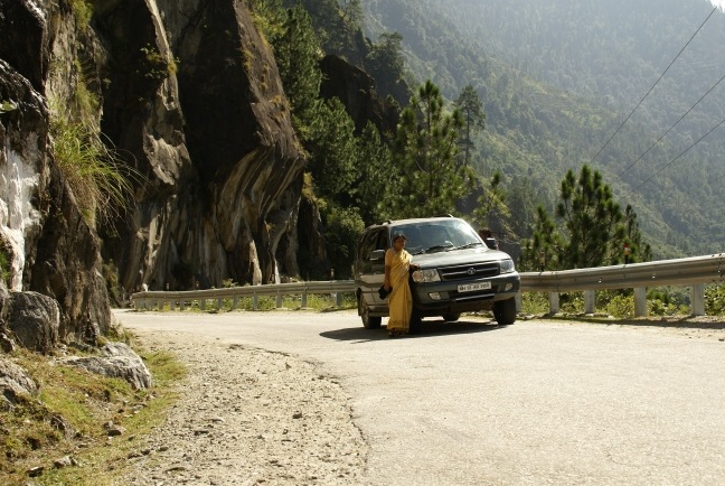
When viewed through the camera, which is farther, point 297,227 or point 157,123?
point 297,227

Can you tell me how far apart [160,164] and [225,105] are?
6.15 metres

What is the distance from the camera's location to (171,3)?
42472 mm

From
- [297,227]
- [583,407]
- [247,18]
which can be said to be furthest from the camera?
[297,227]

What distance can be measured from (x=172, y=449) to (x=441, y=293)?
7.90m

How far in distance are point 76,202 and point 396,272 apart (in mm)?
5870

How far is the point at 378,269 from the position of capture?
14142 mm

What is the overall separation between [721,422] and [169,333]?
1144cm

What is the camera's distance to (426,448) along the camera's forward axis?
16.7ft

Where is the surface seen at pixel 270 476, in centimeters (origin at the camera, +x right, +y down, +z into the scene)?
(-53, 135, 467)

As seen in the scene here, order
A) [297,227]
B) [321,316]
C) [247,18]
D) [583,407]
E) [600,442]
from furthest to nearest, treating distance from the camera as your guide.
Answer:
[297,227] > [247,18] > [321,316] > [583,407] > [600,442]

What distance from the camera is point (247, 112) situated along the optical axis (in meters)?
42.6

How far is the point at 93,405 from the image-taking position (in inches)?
256

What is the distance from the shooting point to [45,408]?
5.64 metres

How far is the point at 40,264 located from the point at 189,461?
3481 mm

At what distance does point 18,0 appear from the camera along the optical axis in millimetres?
8056

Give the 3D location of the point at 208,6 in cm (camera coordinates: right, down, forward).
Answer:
(-818, -1256, 4325)

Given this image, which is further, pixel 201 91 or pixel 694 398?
pixel 201 91

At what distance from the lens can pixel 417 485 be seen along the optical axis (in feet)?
14.2

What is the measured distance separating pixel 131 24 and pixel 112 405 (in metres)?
32.6

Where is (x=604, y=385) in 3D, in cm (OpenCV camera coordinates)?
(202, 119, 685)

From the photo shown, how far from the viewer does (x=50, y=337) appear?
23.6 feet

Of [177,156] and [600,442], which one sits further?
[177,156]
